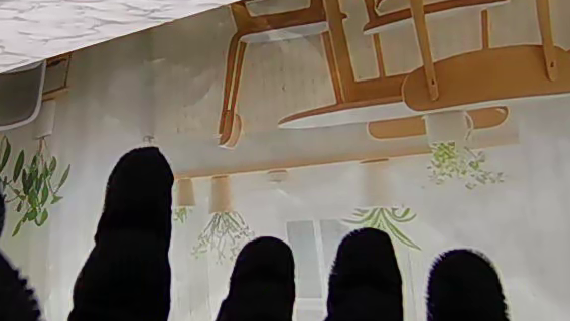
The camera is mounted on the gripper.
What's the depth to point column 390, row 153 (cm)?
~65.9 cm

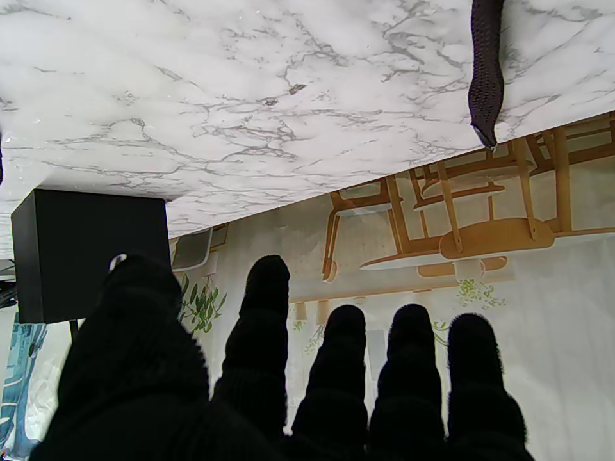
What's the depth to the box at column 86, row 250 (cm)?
~41.7 cm

